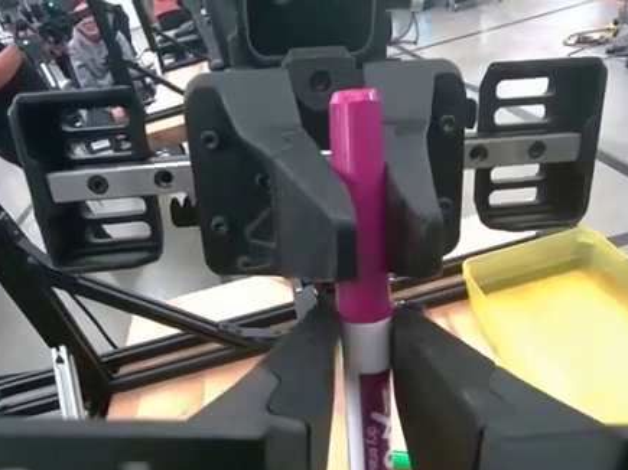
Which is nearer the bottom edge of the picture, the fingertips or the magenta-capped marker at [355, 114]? the fingertips
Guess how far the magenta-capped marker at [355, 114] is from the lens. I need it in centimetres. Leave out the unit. 9.8
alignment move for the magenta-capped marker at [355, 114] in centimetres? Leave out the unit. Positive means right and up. (-0.2, 4.9)
